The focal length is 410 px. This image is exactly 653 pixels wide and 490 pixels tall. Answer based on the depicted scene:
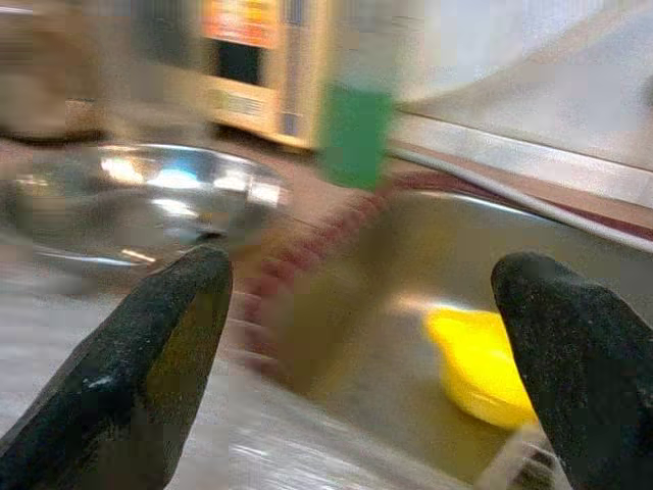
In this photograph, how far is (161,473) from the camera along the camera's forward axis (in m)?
0.067

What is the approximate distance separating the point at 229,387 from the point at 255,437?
0.069 feet

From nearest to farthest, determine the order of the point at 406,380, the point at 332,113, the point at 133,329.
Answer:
1. the point at 133,329
2. the point at 332,113
3. the point at 406,380

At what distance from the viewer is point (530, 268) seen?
0.087 m

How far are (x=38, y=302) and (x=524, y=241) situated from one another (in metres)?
0.378

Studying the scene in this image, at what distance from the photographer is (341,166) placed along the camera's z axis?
0.346 m

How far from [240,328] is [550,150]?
38.8cm

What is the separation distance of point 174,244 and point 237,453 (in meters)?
0.149

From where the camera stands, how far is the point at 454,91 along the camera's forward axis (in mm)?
447

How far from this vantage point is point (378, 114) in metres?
0.326

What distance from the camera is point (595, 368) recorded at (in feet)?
0.212

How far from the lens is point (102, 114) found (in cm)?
35.6

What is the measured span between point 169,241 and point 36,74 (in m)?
0.196

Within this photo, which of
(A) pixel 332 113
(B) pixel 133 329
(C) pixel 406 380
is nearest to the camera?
(B) pixel 133 329

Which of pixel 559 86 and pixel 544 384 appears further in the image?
pixel 559 86

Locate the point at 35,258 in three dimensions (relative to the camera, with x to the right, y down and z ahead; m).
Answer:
(-0.135, 0.009, 0.188)

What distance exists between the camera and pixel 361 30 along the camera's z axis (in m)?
0.295

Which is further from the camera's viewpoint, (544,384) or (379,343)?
(379,343)

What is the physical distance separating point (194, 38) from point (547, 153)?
14.34 inches

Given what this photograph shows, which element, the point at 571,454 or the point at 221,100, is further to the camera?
the point at 221,100

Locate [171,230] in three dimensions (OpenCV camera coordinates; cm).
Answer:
(-9.6, -0.6, 25.4)

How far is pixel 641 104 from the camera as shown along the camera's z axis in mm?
380

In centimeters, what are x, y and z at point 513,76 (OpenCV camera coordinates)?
(19.3, -16.7, 41.6)
